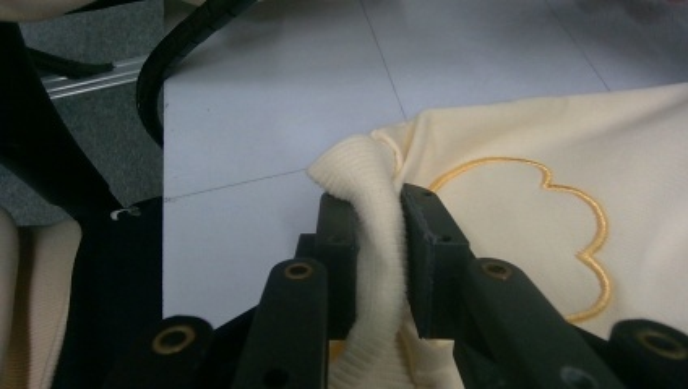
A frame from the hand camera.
Euclidean the ribbed cuff at pixel (365, 211)–the spot at pixel (38, 310) (cm):
22.8
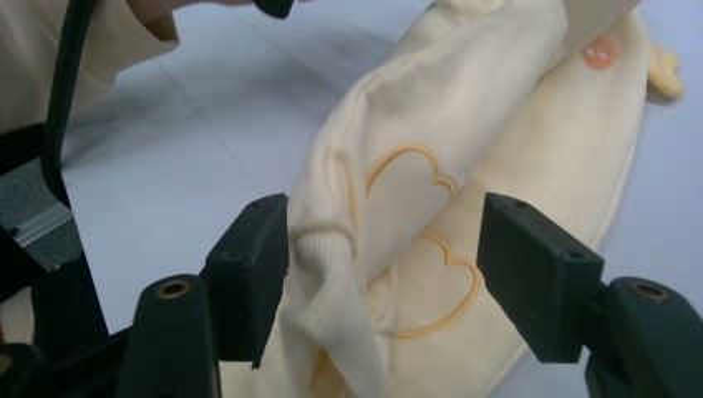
Euclidean the spot at pixel (609, 257)–the spot at pixel (254, 33) (cm):
33.5
